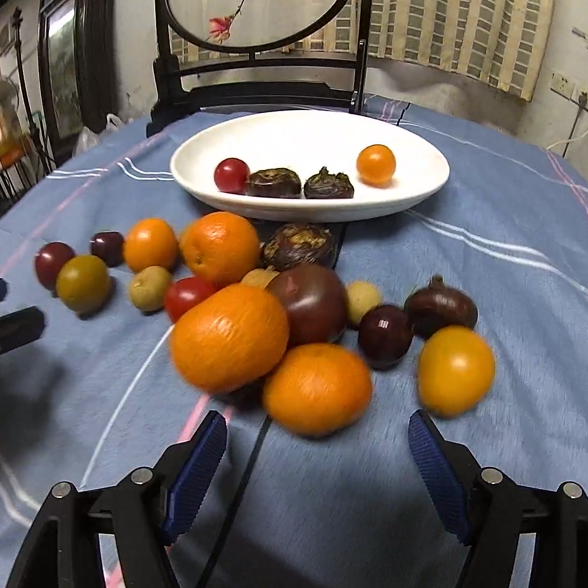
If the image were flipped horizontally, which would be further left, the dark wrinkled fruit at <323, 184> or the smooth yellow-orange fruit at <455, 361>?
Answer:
the smooth yellow-orange fruit
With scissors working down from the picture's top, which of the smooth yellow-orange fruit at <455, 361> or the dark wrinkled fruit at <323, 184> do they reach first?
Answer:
the dark wrinkled fruit
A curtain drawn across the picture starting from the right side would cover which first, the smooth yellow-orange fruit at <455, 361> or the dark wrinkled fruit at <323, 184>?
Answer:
the smooth yellow-orange fruit
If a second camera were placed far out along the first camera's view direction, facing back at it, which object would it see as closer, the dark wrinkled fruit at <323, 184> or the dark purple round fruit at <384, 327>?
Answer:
the dark wrinkled fruit
